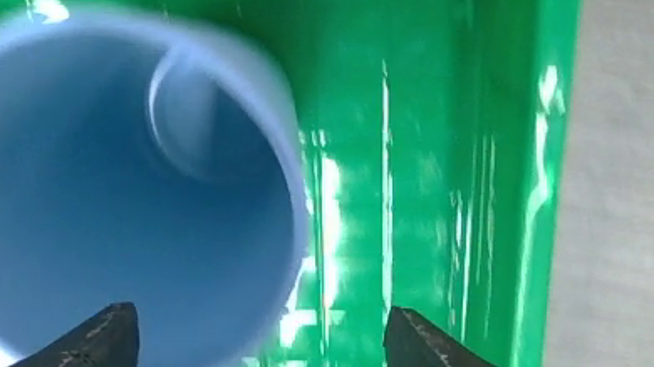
Horizontally in the image, the blue cup at (106, 156) is, relative to the green plastic bin at (423, 39), to the left.
The way the green plastic bin at (423, 39) must go, vertically in the frame, to land at the blue cup at (106, 156) is down.
